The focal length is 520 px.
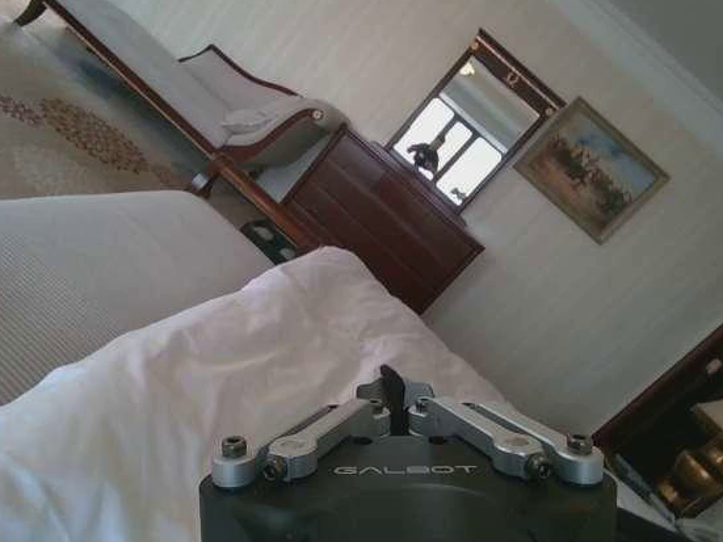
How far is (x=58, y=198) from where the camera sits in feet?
3.703

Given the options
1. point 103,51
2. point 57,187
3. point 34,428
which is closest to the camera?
point 34,428

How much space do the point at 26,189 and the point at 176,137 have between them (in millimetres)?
1721

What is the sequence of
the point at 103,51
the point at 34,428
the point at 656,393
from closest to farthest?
1. the point at 34,428
2. the point at 103,51
3. the point at 656,393

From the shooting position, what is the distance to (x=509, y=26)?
329.3 centimetres

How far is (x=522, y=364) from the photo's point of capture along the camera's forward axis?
11.978ft

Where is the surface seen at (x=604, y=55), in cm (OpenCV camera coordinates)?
(152.8, -135.5, 323.7)

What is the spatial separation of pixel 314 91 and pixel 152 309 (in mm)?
2819

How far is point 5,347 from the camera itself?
737mm

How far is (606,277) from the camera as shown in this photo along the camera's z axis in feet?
11.371

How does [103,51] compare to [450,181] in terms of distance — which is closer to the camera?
[103,51]

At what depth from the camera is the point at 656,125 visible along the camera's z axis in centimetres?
325.9

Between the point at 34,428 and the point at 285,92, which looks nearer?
the point at 34,428

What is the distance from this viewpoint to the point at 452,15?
3332 millimetres

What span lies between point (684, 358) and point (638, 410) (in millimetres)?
450

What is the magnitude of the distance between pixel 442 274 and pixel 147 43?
2.381 m

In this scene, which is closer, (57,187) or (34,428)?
(34,428)

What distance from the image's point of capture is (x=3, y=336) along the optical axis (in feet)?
2.453

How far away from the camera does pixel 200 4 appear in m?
3.562

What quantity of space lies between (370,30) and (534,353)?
247.2cm

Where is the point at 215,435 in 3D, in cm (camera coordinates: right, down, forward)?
(-17.6, 19.9, 62.3)

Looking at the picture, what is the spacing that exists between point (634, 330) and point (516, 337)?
2.559 ft

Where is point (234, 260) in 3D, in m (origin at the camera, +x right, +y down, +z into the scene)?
(-0.375, -0.031, 1.528)
